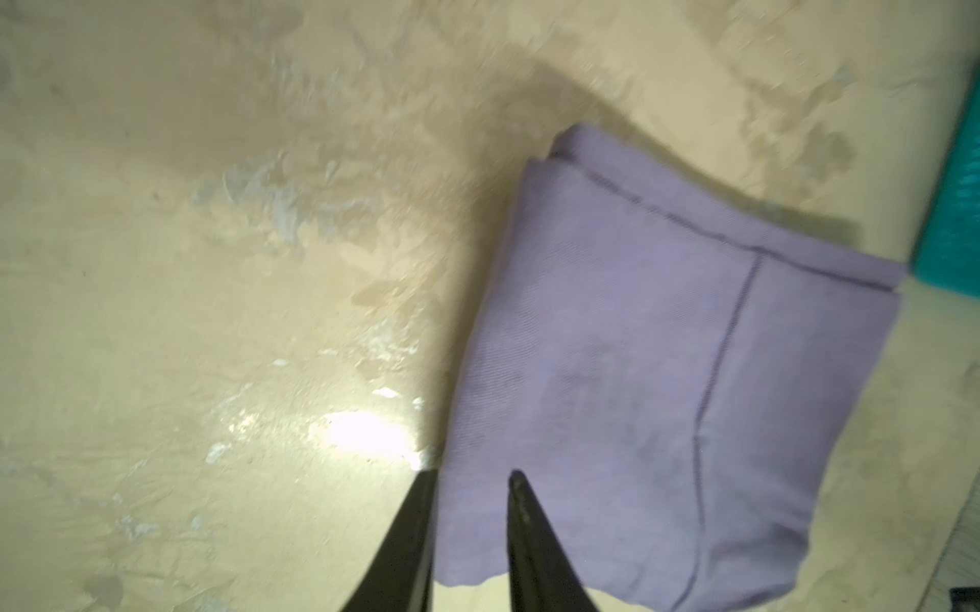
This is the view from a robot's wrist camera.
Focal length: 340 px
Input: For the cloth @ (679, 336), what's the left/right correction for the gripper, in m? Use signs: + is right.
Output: +0.118
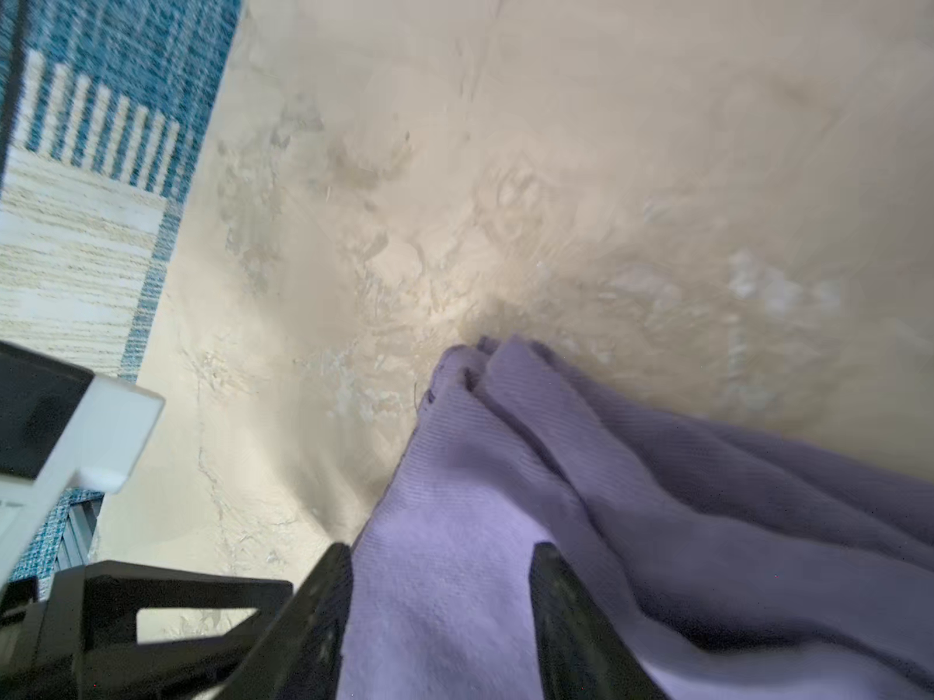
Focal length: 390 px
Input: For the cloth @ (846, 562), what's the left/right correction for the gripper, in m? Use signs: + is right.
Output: +0.100
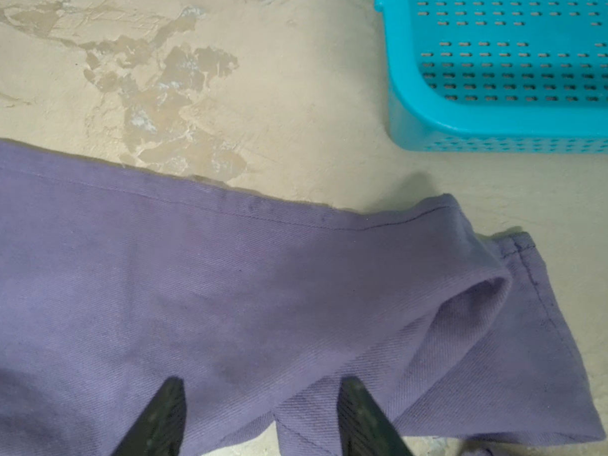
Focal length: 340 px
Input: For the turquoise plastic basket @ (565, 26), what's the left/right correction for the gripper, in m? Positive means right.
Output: +0.246
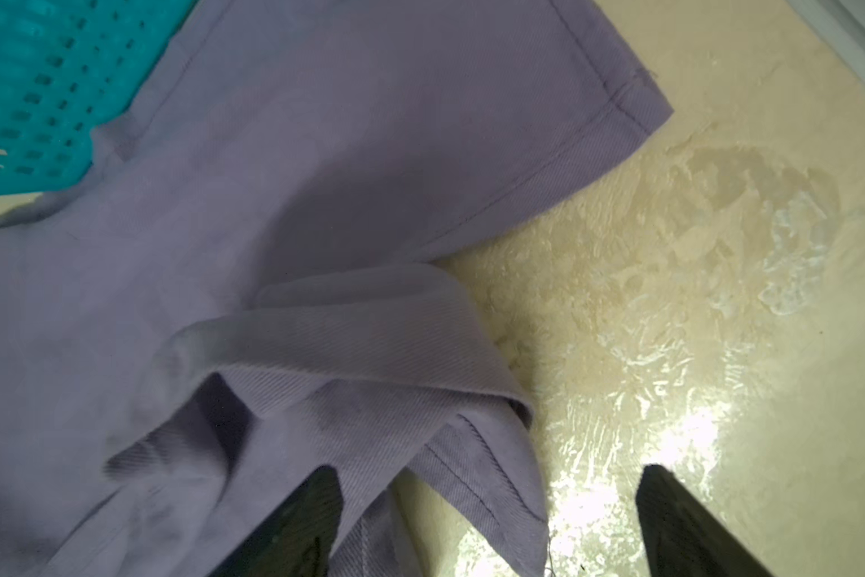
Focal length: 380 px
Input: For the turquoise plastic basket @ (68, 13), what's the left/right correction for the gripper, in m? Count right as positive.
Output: -0.191
